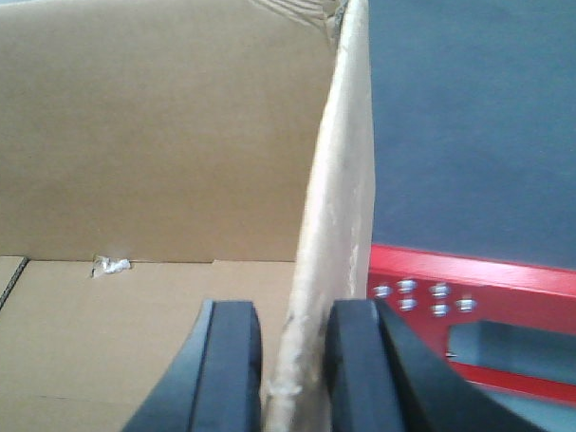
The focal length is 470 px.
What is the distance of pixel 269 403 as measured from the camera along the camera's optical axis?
3.40 inches

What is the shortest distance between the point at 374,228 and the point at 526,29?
0.440 metres

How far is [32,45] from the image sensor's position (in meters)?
0.260

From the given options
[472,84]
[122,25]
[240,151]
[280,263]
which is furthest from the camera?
[472,84]

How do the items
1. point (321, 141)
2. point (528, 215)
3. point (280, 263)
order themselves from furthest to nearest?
point (528, 215)
point (280, 263)
point (321, 141)

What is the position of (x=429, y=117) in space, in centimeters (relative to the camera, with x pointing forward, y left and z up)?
(60.1, -18.1, 12.6)

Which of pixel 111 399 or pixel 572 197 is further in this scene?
pixel 572 197

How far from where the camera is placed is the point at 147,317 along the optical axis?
1.221 ft

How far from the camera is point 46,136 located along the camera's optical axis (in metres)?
0.314

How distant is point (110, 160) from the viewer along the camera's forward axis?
0.317 meters

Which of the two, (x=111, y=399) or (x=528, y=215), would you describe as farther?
(x=528, y=215)

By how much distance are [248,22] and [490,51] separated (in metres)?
0.553

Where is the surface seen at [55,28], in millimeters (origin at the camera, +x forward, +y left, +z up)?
(251, 124, 101)

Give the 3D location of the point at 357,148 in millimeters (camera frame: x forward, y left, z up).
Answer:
(186, -27, 27)

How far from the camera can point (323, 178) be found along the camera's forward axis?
12.4cm

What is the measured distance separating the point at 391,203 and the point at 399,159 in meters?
0.070

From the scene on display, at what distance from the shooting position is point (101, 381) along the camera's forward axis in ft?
1.136

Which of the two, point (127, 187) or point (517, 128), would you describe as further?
point (517, 128)

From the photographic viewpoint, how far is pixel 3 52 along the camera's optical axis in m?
0.269

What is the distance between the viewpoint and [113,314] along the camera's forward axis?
381mm

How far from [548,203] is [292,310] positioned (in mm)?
476

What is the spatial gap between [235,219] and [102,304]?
138mm

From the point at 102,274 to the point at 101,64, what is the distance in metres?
0.224
